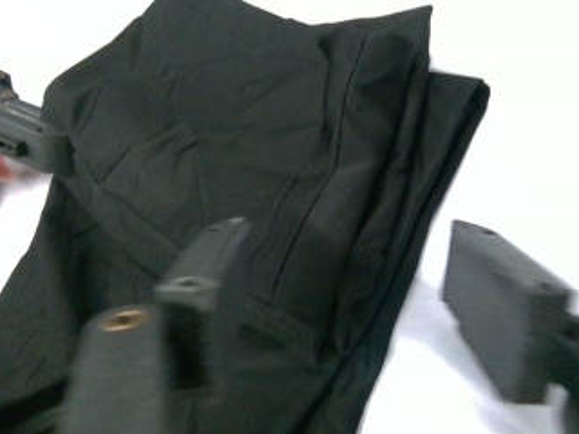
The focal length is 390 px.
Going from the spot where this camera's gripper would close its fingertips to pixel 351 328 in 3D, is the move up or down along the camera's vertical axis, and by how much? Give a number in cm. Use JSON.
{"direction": "down", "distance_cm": 2.5}

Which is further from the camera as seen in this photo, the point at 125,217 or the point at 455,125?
the point at 125,217

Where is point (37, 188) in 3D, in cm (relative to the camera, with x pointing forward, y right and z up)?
(26.6, -16.6, 1.9)

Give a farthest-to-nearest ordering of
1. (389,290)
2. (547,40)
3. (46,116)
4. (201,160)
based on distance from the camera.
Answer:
(46,116), (201,160), (547,40), (389,290)

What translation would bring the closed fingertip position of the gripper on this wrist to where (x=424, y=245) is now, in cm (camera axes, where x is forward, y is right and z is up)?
(1.9, 3.2, -0.3)

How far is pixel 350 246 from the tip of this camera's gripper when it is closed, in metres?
0.01

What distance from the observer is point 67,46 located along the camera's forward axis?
0.32m

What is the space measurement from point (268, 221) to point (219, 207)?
0.03 metres

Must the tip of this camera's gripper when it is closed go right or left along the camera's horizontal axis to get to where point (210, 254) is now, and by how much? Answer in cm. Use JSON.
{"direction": "left", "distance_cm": 3.0}

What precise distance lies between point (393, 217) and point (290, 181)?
0.04 m

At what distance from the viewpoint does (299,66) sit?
0.561 ft

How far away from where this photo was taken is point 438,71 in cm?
15.3

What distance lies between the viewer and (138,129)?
193 mm

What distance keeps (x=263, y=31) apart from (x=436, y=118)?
9.7 centimetres

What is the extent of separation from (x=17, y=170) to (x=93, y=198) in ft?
0.43

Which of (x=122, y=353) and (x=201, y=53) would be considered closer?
(x=122, y=353)

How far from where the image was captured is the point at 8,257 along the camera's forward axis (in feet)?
0.82

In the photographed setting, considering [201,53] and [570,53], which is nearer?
[570,53]

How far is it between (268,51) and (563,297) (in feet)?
0.52

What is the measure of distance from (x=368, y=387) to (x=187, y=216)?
0.10 meters

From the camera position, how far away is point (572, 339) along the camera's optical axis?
0.06 meters

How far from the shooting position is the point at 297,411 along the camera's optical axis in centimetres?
11.2

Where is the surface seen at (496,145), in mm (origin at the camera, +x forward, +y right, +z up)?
(132, 71, 25)

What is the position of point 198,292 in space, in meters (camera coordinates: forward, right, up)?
(0.068, -0.016, -0.013)

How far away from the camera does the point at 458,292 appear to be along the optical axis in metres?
0.09

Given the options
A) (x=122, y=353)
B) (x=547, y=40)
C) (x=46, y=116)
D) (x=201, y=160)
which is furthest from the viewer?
(x=46, y=116)

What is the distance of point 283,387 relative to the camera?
120 millimetres
